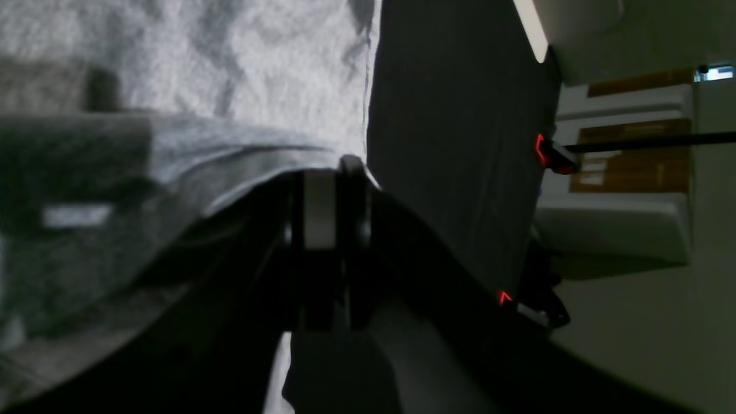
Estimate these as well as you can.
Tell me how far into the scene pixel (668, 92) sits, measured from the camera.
Around 6.9 feet.

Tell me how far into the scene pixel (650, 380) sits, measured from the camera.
Around 6.3 feet.

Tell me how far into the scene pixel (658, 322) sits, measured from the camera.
Around 6.5 feet.

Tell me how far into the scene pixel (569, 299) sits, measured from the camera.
Around 7.4 feet.

